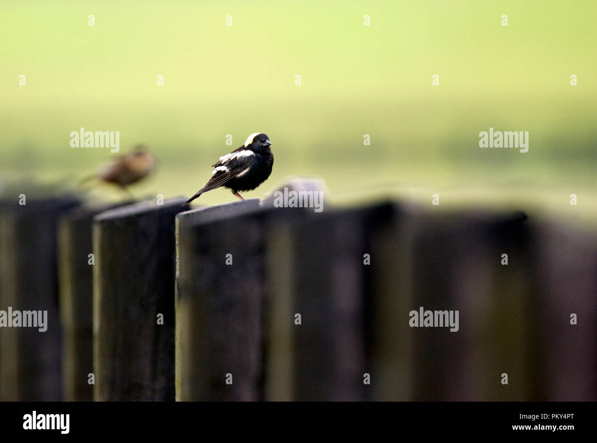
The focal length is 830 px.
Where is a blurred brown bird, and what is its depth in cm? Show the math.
Location: (127, 168)
Opposite edges: (79, 184), (154, 157)
Apparent size = √((154 − 79)² + (184 − 157)²) = 80 px
True size ≈ 13.1 cm
Depth = focal length × true size / apparent size = 830 × 13.1 / 80 = 135.9 cm
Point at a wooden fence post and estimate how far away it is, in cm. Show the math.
Location: (134, 301)
Opposite edges: (132, 400), (139, 203)
Apparent size = √((139 − 132)² + (400 − 203)²) = 197 px
True size ≈ 27.1 cm
Depth = focal length × true size / apparent size = 830 × 27.1 / 197 = 114.2 cm
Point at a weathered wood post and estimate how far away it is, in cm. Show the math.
Location: (226, 297)
Opposite edges: (208, 399), (242, 202)
Apparent size = √((242 − 208)² + (399 − 202)²) = 200 px
True size ≈ 25.2 cm
Depth = focal length × true size / apparent size = 830 × 25.2 / 200 = 104.6 cm
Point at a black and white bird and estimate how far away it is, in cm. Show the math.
Location: (241, 167)
Opposite edges: (183, 205), (271, 143)
Apparent size = √((271 − 183)² + (205 − 143)²) = 108 px
True size ≈ 16.0 cm
Depth = focal length × true size / apparent size = 830 × 16.0 / 108 = 123.0 cm
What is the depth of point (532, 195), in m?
0.943
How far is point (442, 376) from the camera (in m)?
0.958
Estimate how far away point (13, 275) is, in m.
1.299
